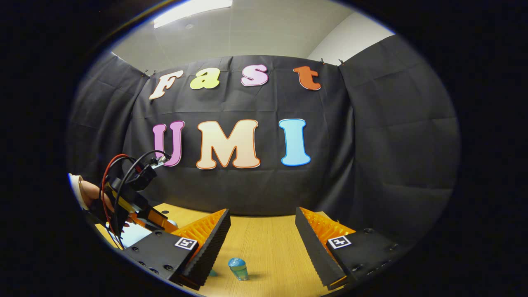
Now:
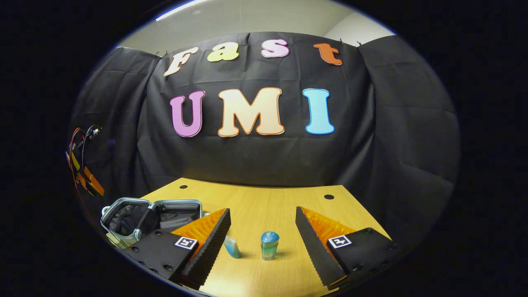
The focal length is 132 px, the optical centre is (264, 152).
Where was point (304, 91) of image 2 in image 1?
[280, 122]
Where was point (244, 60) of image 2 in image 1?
[224, 89]
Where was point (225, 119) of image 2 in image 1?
[203, 152]
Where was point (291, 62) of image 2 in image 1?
[269, 90]
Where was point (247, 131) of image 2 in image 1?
[224, 164]
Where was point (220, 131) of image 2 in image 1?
[199, 163]
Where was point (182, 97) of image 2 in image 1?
[164, 125]
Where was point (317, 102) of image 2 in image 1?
[293, 133]
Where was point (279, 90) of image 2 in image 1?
[255, 123]
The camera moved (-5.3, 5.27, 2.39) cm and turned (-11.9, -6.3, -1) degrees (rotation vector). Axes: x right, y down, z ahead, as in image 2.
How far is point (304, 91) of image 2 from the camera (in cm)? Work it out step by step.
Match in image 1: (280, 122)
Lens distortion: too large to triangulate
Depth by eye: about 70.7 cm
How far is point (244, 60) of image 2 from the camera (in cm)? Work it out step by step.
Match in image 1: (224, 89)
Lens distortion: too large to triangulate
Depth by eye: about 69.2 cm
